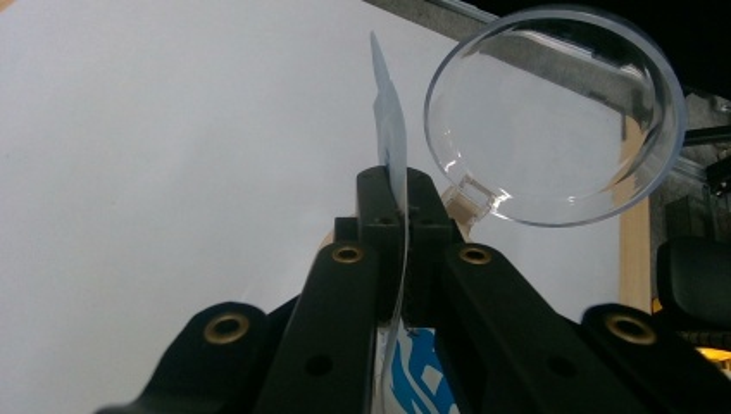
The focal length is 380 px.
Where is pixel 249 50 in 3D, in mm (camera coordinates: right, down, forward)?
(-95, -128, 305)

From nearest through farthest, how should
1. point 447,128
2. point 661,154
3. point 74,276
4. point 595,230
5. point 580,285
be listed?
point 661,154 → point 447,128 → point 74,276 → point 580,285 → point 595,230

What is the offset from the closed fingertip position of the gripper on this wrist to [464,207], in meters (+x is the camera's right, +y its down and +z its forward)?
(0.034, -0.002, 0.054)

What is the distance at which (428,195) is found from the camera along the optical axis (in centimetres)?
10.6

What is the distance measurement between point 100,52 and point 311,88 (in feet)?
0.52

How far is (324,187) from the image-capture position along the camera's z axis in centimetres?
26.8

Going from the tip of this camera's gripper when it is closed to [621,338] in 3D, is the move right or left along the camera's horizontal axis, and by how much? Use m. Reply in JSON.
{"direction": "right", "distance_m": 0.031}

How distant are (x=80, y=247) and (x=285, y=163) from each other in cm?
13.4

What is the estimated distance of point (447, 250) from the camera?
0.08 meters

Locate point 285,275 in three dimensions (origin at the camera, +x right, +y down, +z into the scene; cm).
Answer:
(-5.1, 4.3, 23.7)

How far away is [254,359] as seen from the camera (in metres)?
0.06

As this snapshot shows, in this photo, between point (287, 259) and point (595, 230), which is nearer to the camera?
point (287, 259)

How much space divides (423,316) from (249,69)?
0.27 m

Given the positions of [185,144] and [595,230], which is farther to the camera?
[595,230]

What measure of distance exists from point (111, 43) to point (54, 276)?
180 millimetres

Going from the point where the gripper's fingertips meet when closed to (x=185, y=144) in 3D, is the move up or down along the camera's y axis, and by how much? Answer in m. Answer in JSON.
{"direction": "up", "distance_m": 0.046}

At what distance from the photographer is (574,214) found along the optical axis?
0.14 metres

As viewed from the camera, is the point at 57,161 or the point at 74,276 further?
the point at 57,161

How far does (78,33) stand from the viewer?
0.28 metres

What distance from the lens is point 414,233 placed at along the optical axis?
3.50 inches

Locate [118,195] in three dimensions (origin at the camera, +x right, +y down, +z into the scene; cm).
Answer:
(-15.8, -0.7, 23.7)

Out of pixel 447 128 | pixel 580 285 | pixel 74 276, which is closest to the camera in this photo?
pixel 447 128

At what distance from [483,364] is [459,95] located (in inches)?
4.18

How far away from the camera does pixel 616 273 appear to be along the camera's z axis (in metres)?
0.29

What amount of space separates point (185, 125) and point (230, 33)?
9.7 centimetres

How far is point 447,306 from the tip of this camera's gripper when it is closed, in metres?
0.04

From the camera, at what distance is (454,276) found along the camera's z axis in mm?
73
